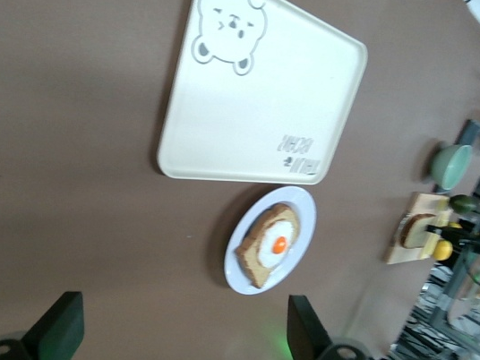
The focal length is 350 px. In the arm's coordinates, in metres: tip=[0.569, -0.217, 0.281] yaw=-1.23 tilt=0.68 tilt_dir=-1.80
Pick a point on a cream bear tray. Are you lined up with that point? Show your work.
Cream bear tray: pixel (268, 76)
Spot straight below the gripper: (49, 150)
Error right in the image ≈ 0.318 m
Error up in the image ≈ 0.047 m
Image right, in the arm's axes = (cos(yaw), sin(yaw)) = (cos(-1.23), sin(-1.23)) = (0.334, -0.942)
Image up, in the arm's axes = (-sin(yaw), cos(yaw)) = (0.942, 0.334)
Move = error right × image right + error up × image up = 0.318 × (0.334, -0.942) + 0.047 × (0.942, 0.334) = (0.150, -0.284) m
Target = tip + move = (0.569, -0.217) + (0.150, -0.284) = (0.719, -0.501) m
Length of the move = √(0.150² + (-0.284)²) = 0.321 m
Lined up (within 0.02 m)? 0.321 ≥ 0.02, so no
